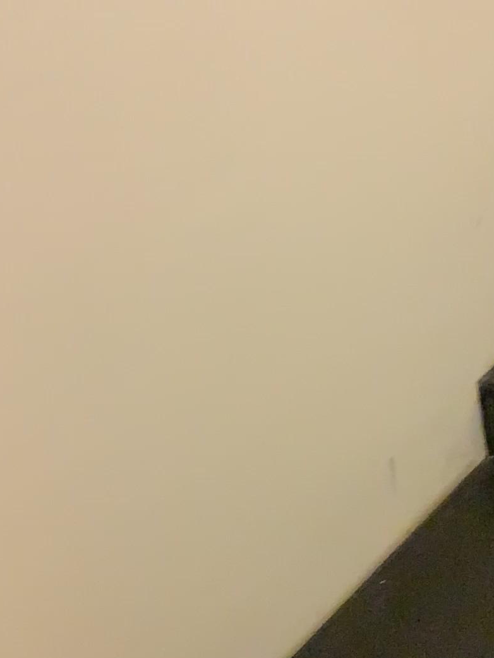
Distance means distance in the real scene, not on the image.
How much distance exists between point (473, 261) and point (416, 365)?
8.9 inches

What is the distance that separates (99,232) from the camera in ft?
3.99

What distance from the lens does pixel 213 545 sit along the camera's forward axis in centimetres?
148

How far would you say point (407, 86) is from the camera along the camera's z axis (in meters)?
1.57

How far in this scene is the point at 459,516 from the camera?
186cm

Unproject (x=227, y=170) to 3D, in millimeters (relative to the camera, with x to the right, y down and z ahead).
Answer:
(-25, -207, 1343)

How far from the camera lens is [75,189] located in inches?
46.5

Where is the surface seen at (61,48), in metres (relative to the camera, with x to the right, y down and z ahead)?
(-0.20, -0.30, 1.13)

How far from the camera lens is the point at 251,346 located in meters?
1.45

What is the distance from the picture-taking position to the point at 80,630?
1323 mm

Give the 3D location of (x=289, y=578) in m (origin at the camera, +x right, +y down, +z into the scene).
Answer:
(0.07, 0.40, 1.62)

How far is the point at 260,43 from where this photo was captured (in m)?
1.34

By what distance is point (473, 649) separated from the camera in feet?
5.19

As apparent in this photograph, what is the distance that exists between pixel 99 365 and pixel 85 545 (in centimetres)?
24
